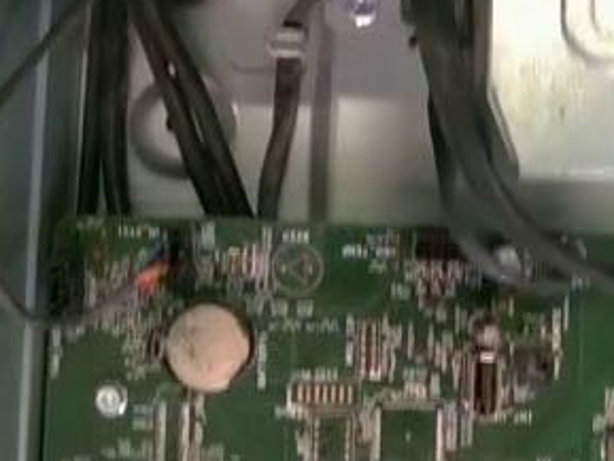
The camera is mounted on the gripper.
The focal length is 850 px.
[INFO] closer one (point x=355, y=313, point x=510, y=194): point x=510, y=194
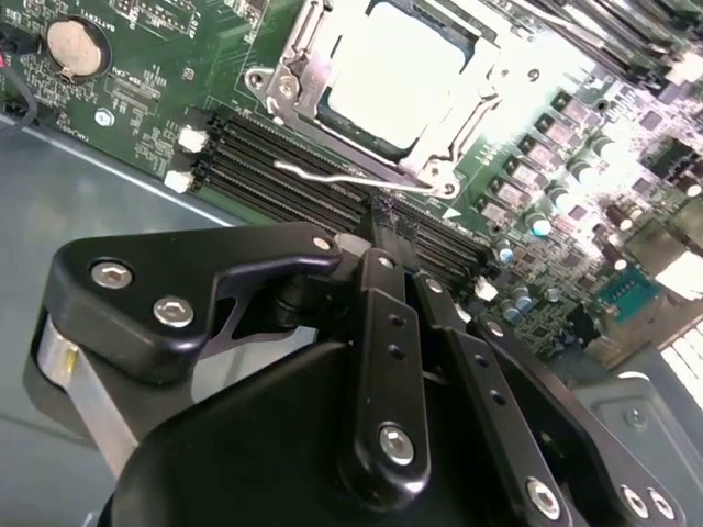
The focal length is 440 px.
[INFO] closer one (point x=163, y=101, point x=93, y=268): point x=93, y=268
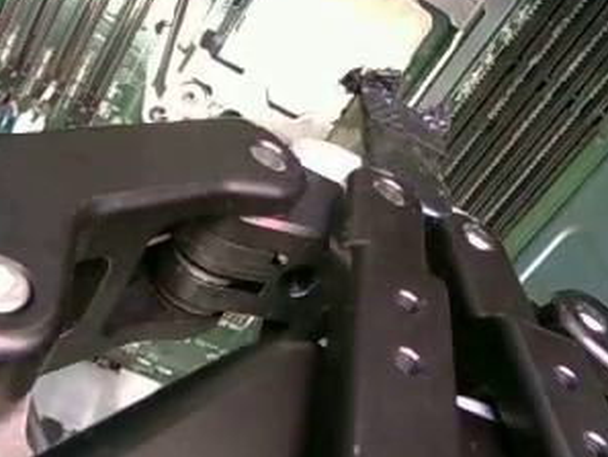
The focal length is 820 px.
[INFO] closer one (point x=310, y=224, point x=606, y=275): point x=310, y=224
